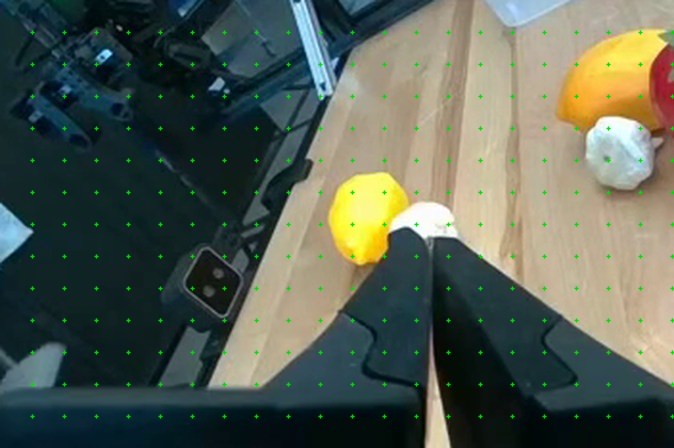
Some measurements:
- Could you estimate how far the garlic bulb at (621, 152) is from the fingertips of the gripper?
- Estimated at 21.9cm.
